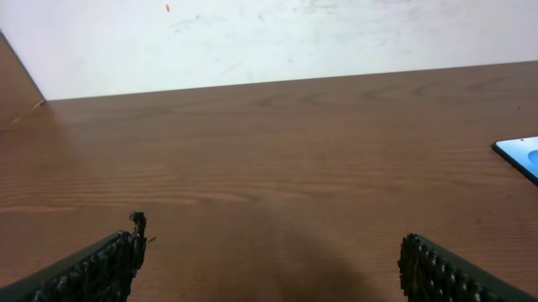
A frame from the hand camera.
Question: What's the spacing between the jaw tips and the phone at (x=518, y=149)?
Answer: 0.393 m

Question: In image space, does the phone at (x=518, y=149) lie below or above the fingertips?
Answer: above

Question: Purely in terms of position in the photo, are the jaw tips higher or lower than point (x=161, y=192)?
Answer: lower

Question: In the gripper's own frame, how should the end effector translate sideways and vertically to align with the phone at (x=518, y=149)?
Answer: 0.308 m to the right / 0.074 m down

